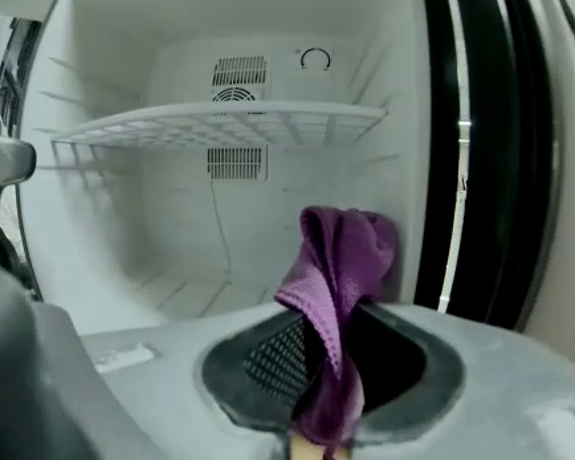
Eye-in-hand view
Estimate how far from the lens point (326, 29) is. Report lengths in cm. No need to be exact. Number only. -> 20
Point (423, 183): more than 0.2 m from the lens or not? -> nope
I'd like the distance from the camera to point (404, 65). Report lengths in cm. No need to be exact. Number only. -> 8
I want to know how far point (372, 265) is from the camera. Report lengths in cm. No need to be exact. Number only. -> 9
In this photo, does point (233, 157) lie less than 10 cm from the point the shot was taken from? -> nope
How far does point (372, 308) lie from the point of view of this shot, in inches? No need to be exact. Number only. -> 3
